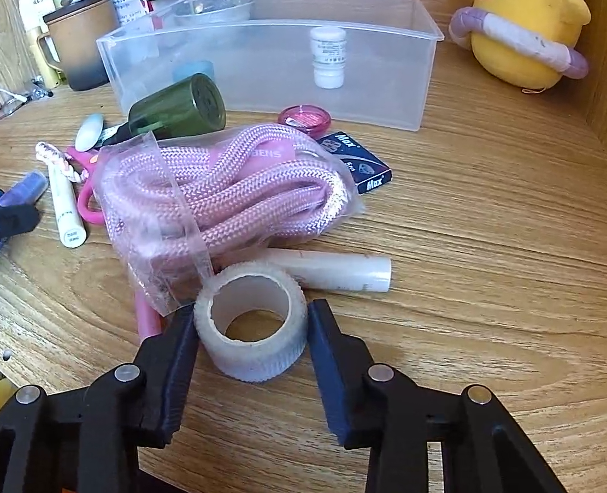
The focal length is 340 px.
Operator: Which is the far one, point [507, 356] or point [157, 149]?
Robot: point [157, 149]
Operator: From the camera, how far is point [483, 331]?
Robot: about 12.8 centimetres
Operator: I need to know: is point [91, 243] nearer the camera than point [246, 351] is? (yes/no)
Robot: no
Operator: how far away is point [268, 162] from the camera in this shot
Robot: about 15.7 centimetres
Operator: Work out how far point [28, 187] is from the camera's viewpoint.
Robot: about 17.4 centimetres
